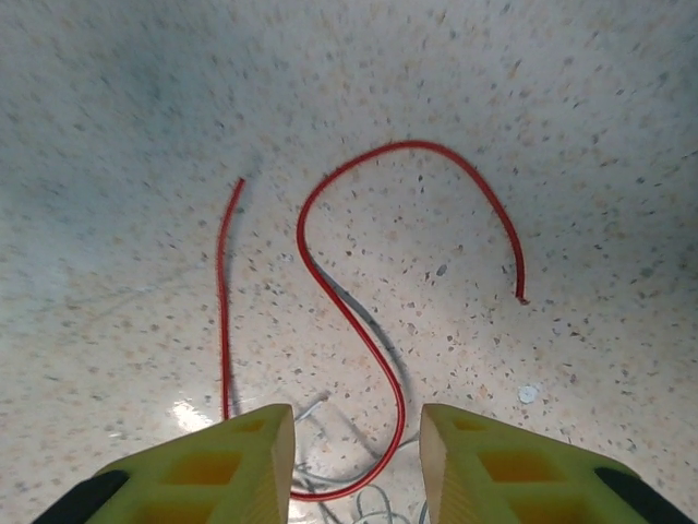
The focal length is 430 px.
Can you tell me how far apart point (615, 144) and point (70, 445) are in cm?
28.2

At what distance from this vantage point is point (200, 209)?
0.20m

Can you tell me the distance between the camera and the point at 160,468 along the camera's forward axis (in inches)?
2.58

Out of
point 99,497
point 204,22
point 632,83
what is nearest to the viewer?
point 99,497

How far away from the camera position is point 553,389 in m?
0.18

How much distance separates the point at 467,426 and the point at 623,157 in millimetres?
158

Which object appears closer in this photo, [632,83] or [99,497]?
[99,497]

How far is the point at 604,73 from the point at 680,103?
0.108 ft

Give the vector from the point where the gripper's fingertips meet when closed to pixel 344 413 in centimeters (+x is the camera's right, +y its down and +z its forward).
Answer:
(-0.4, 3.0, 9.5)

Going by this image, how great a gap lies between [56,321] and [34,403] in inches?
1.59

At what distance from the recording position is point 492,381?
182 mm

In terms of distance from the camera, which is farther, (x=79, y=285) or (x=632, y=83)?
(x=79, y=285)

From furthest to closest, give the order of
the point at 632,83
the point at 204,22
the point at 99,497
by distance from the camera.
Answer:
1. the point at 204,22
2. the point at 632,83
3. the point at 99,497

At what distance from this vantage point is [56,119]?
0.679ft

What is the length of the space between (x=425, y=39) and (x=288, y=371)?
0.16 m

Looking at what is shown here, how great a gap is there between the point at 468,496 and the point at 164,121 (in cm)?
20.3

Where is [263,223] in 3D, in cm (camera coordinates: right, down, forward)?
(-4.0, -2.0, 19.4)

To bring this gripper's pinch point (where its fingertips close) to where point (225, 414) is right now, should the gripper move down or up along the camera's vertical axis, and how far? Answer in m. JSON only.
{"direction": "down", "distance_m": 0.031}

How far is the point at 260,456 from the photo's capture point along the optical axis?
68 millimetres

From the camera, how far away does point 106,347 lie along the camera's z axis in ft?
0.66

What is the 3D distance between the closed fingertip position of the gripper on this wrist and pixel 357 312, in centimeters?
9.7

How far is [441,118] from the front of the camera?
0.19 meters

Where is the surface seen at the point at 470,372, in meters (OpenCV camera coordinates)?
(0.051, 0.046, 0.183)

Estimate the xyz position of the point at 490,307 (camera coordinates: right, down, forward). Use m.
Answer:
(0.060, 0.018, 0.183)

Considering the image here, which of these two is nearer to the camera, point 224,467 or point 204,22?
point 224,467

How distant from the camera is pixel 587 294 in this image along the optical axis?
0.18 meters

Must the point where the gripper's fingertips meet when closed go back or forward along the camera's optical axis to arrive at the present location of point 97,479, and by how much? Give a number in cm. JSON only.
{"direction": "back", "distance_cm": 3.0}
